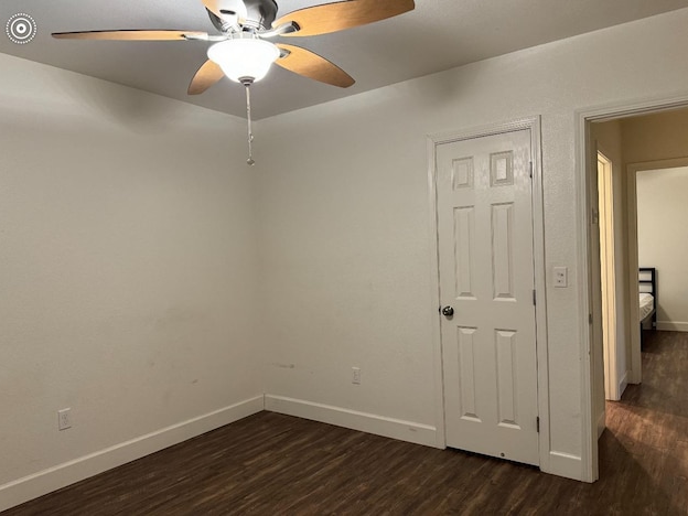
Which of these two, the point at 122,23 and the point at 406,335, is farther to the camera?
the point at 406,335

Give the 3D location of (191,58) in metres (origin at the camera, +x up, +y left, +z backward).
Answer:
(1.17, 0.90, -2.92)

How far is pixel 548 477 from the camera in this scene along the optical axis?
2.88 meters

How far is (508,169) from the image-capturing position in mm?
3043

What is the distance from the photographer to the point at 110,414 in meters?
3.23

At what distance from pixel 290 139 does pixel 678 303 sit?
6789 millimetres

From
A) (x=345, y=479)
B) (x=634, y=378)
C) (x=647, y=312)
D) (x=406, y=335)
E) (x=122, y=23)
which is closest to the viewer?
(x=122, y=23)

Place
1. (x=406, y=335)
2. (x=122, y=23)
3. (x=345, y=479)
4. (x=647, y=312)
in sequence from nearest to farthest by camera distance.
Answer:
(x=122, y=23) → (x=345, y=479) → (x=406, y=335) → (x=647, y=312)

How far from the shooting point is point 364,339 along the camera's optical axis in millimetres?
3746

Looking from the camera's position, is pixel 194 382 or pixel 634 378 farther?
pixel 634 378

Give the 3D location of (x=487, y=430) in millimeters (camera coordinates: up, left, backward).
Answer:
(-1109, -925, -3180)

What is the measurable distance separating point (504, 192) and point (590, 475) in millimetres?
1711

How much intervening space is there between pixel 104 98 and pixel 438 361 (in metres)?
2.83

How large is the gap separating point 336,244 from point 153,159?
4.85ft

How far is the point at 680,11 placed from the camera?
2.48m

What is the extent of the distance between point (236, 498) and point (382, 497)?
82cm

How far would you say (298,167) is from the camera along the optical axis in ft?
13.4

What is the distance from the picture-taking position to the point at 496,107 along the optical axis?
3071mm

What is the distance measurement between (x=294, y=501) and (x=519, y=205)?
2156 mm

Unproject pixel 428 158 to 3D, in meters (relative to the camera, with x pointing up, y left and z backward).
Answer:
(0.68, -0.57, -3.35)

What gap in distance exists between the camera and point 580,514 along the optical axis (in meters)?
2.50

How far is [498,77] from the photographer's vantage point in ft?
10.0

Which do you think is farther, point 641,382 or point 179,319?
point 641,382
